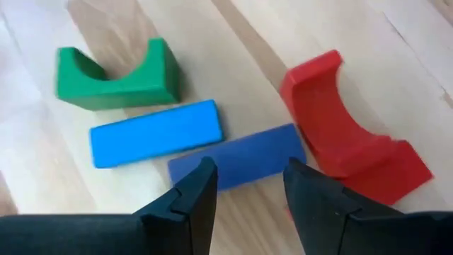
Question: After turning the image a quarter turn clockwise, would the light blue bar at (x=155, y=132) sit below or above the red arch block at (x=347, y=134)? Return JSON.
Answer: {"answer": "above"}

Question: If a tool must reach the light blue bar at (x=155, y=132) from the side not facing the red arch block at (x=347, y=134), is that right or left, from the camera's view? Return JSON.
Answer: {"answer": "left"}

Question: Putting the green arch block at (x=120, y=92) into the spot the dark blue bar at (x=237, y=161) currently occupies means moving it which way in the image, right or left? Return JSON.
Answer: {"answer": "right"}

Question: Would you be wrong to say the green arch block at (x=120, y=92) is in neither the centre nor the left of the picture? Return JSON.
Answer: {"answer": "yes"}

